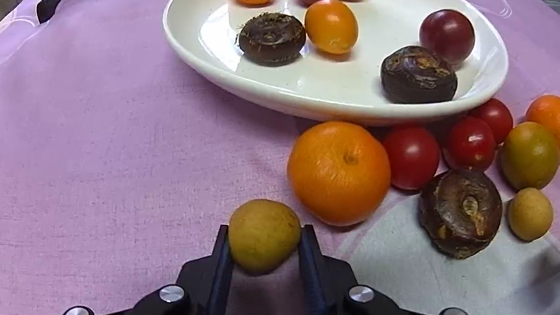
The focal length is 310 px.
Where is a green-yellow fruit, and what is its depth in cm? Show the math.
Location: (265, 231)
Edges: (234, 260), (288, 207)
Size in the image = √((288 - 234)² + (260 - 207)²) = 76 px
Physical size ≈ 2.8 cm
Depth = focal length · physical size / size in the image = 310 · 2.8 / 76 = 11.4 cm
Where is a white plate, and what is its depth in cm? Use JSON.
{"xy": [203, 19], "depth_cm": 22.7}
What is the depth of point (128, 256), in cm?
12.5
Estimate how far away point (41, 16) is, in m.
0.32
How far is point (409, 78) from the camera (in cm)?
14.7
